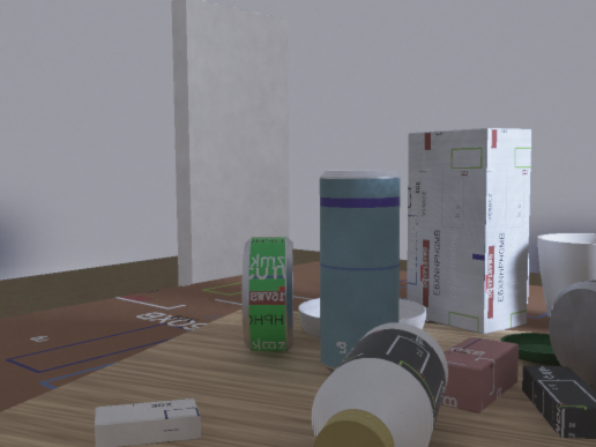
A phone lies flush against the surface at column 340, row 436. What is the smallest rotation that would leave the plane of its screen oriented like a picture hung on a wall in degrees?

0°

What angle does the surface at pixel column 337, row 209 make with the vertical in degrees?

0°

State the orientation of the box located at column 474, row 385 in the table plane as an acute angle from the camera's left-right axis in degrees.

55°

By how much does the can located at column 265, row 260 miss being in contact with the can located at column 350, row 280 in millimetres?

19 mm

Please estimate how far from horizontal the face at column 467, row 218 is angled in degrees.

90°

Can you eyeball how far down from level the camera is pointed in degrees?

5°

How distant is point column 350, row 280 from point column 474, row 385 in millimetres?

100 mm

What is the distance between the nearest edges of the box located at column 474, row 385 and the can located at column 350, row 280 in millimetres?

40 mm

